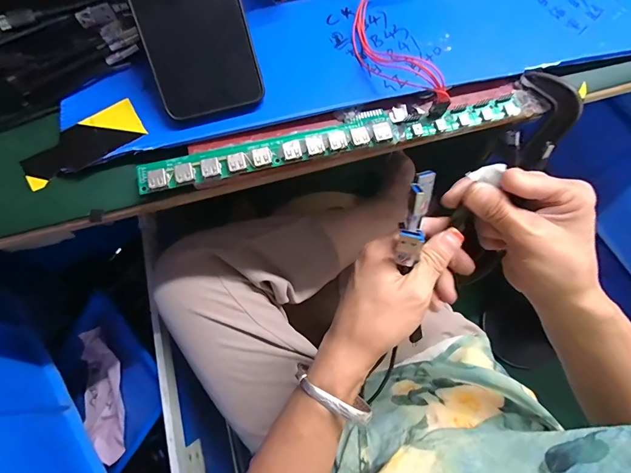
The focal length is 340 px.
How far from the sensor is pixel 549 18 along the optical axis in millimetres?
311

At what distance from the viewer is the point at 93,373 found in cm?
58.2

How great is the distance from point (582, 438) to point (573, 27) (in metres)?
0.333

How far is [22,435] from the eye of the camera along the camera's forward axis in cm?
35.1

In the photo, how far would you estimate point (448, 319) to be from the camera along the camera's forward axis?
1.509 feet

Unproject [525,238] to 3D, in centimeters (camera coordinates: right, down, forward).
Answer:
(13.1, 0.1, 21.4)

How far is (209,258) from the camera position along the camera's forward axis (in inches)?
14.51

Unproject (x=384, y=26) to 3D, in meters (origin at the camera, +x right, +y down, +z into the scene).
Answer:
(0.060, -0.182, 0.296)

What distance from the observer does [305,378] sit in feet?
0.731

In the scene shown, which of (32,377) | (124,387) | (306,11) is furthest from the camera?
(124,387)

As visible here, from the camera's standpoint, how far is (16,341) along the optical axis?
1.432 feet

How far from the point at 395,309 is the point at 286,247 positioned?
0.238 metres

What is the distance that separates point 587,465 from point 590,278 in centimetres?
11.7

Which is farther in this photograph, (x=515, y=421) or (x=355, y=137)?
(x=515, y=421)

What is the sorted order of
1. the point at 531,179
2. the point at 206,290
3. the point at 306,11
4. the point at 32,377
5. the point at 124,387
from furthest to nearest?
the point at 124,387, the point at 32,377, the point at 206,290, the point at 306,11, the point at 531,179

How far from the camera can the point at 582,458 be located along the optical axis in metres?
0.219

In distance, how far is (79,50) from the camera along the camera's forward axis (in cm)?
27.7

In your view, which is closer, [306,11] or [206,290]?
[306,11]

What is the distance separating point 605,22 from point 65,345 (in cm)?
81.8

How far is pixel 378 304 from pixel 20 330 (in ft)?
1.622

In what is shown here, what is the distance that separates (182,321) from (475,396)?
1.032 feet

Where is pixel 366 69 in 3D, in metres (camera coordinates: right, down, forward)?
(0.041, -0.137, 0.279)

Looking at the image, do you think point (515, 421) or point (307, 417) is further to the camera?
point (515, 421)
